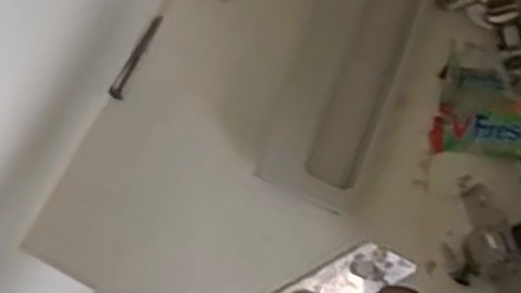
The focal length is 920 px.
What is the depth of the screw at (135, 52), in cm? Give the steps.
Edges: (156, 15), (112, 100)
True size ≈ 4.7 cm
Size in pixels = √((156 − 112)² + (100 − 15)²) = 96 px
Depth = focal length × true size ÷ size in pixels = 920 × 4.7 ÷ 96 = 45.0 cm
